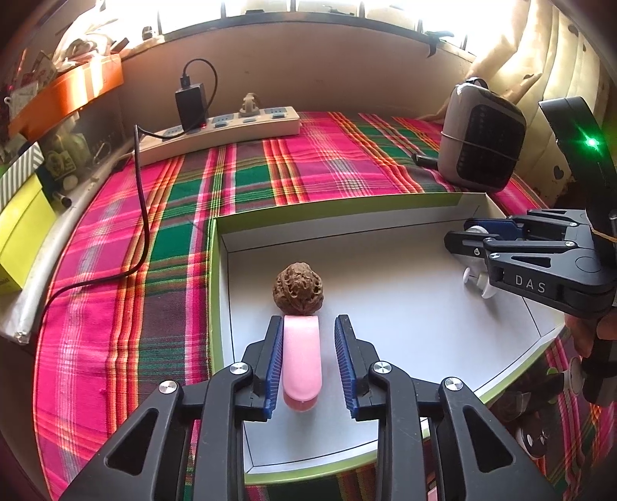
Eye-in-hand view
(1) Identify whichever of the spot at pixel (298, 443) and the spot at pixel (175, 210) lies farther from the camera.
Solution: The spot at pixel (175, 210).
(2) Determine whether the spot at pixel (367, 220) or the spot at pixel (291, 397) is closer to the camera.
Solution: The spot at pixel (291, 397).
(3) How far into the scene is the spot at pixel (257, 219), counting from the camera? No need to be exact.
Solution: Approximately 15 cm.
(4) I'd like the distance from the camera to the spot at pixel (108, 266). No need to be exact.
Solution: Approximately 16 cm.
